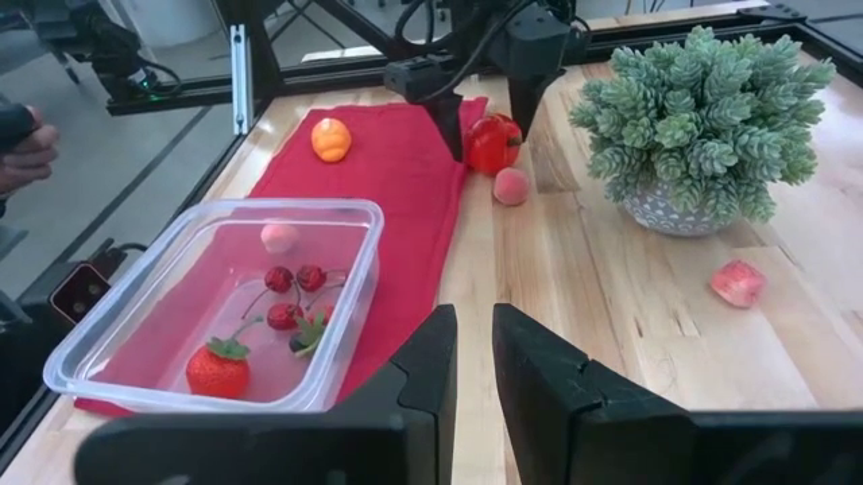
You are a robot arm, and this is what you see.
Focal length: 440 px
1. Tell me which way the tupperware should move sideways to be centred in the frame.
right
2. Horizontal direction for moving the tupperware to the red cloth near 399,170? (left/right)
right
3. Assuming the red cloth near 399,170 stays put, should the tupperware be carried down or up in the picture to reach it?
up
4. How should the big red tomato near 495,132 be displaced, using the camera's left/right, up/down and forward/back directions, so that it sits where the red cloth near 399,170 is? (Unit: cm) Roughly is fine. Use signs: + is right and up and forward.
[-10, -3, 5]
